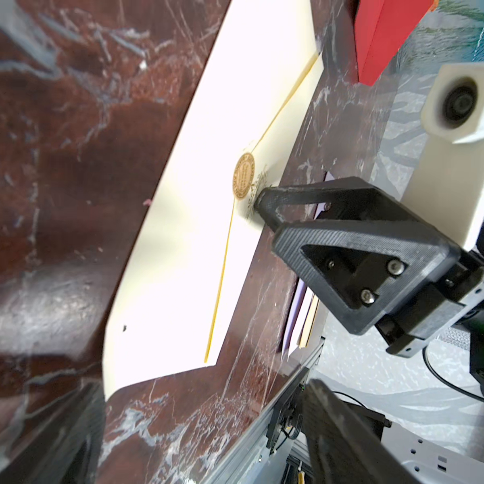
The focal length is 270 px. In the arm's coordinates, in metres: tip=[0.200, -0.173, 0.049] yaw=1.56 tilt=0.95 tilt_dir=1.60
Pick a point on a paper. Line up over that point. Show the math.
Paper: pixel (167, 315)
Where the gripper would land: (131, 344)
Error right in the image ≈ 0.022 m
Error up in the image ≈ 0.000 m
Image right, in the arm's axes = (cos(yaw), sin(yaw)) = (cos(1.56), sin(1.56)) = (0.011, 1.000)
Image up, in the arm's axes = (-sin(yaw), cos(yaw)) = (-1.000, 0.011)
Move = error right × image right + error up × image up = 0.022 × (0.011, 1.000) + 0.000 × (-1.000, 0.011) = (0.000, 0.022) m
New position = tip + move = (0.200, -0.173) + (0.000, 0.022) = (0.200, -0.151) m
Length of the move = √(0.000² + 0.022²) = 0.022 m
Lined up already (within 0.02 m)? 0.022 ≥ 0.02, so no
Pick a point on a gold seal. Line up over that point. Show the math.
Gold seal: pixel (245, 167)
Where the gripper would land: (131, 344)
Error right in the image ≈ 0.088 m
Error up in the image ≈ 0.056 m
Image right, in the arm's axes = (cos(yaw), sin(yaw)) = (cos(1.56), sin(1.56)) = (0.011, 1.000)
Image up, in the arm's axes = (-sin(yaw), cos(yaw)) = (-1.000, 0.011)
Move = error right × image right + error up × image up = 0.088 × (0.011, 1.000) + 0.056 × (-1.000, 0.011) = (-0.055, 0.089) m
New position = tip + move = (0.200, -0.173) + (-0.055, 0.089) = (0.145, -0.084) m
Length of the move = √((-0.055)² + 0.089²) = 0.105 m
Lined up already (within 0.02 m)? 0.105 ≥ 0.02, so no
